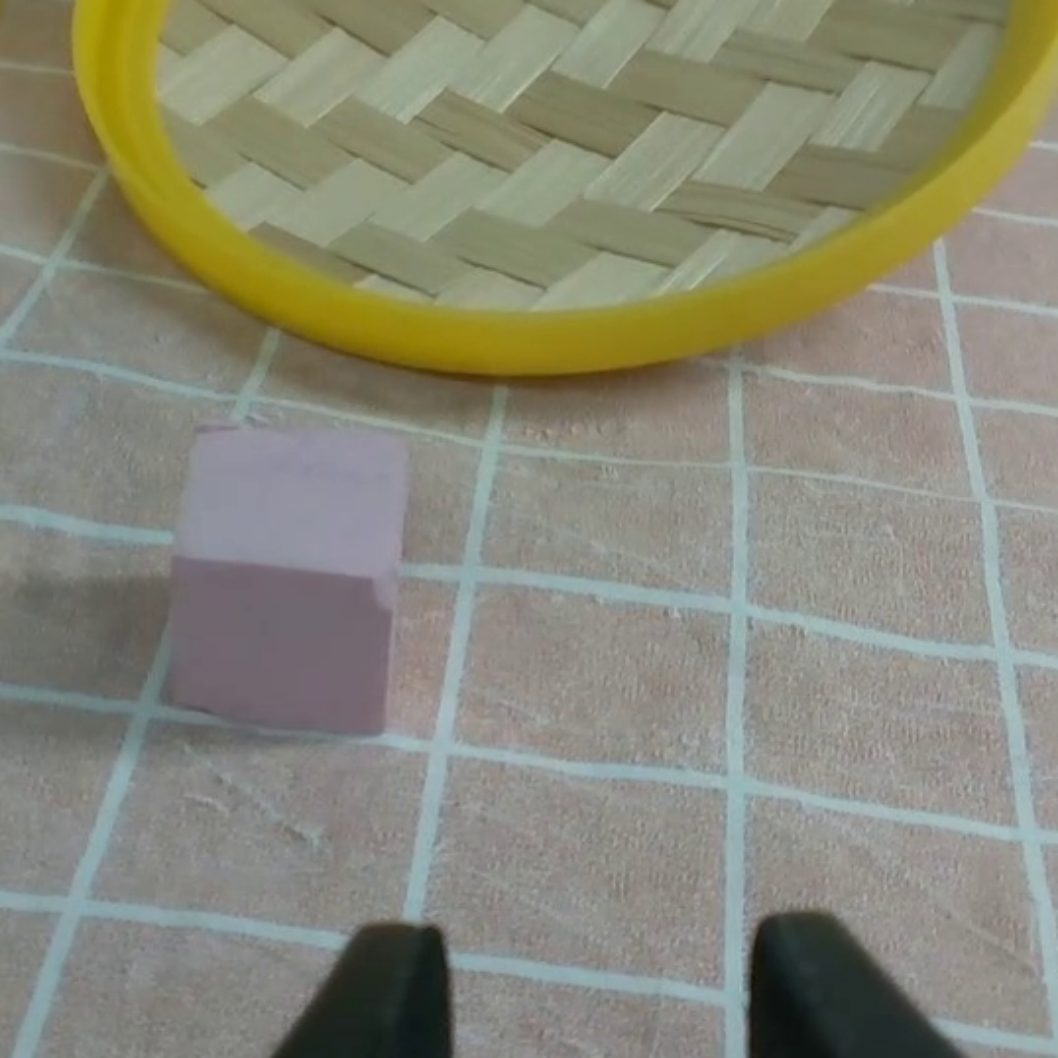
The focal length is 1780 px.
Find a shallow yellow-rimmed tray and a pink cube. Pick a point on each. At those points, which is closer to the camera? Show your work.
Shallow yellow-rimmed tray: at (543, 109), depth ≈ 41.5 cm
Pink cube: at (299, 492), depth ≈ 27.7 cm
Comparison: 27.7 < 41.5
Closer: pink cube
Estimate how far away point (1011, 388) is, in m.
0.381
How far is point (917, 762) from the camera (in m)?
0.297
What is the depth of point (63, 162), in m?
0.406
